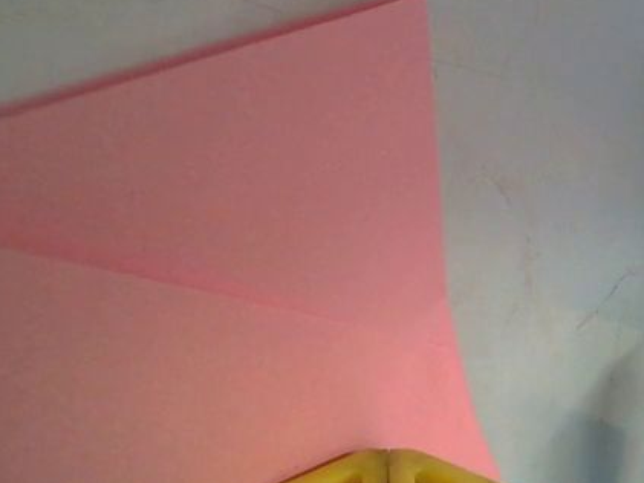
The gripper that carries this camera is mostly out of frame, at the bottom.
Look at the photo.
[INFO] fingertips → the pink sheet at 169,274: 5.2 cm
